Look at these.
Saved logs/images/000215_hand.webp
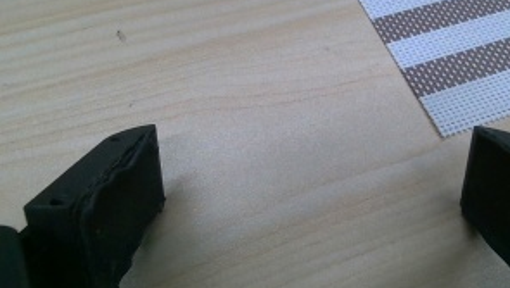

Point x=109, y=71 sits 0.124 m from the camera.
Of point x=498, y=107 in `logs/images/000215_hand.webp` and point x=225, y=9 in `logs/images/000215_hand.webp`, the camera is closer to point x=498, y=107 in `logs/images/000215_hand.webp`.
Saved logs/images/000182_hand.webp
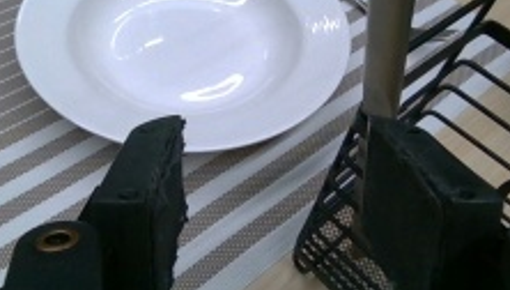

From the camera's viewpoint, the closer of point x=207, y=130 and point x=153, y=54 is point x=207, y=130.
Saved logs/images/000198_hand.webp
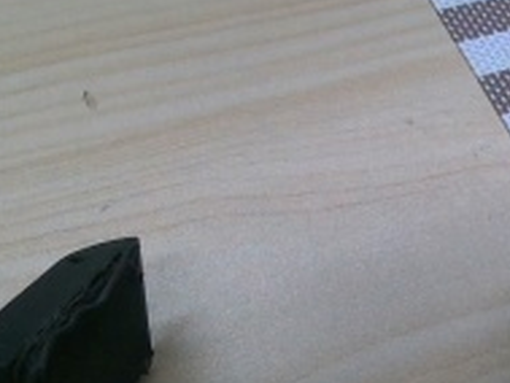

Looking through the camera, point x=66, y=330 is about 0.071 m away.
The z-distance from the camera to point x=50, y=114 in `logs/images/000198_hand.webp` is 0.136 m.
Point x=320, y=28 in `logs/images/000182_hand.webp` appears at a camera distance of 0.332 m.
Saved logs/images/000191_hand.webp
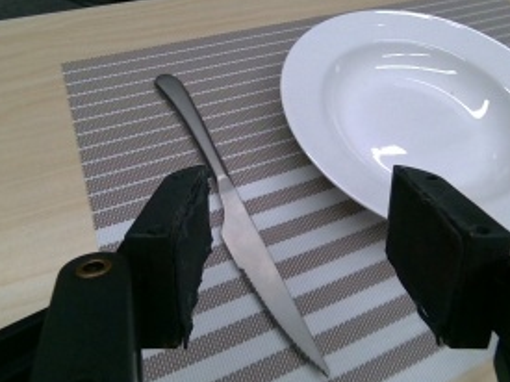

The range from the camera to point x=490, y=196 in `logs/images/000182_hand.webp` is 0.072 m.
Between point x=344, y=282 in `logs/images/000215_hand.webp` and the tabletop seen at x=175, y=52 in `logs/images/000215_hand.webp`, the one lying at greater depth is the tabletop seen at x=175, y=52 in `logs/images/000215_hand.webp`.
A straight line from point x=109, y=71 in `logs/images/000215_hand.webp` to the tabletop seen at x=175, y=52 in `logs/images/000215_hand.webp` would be 0.022 m long.
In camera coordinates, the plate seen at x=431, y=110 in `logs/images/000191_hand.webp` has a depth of 0.305 m.
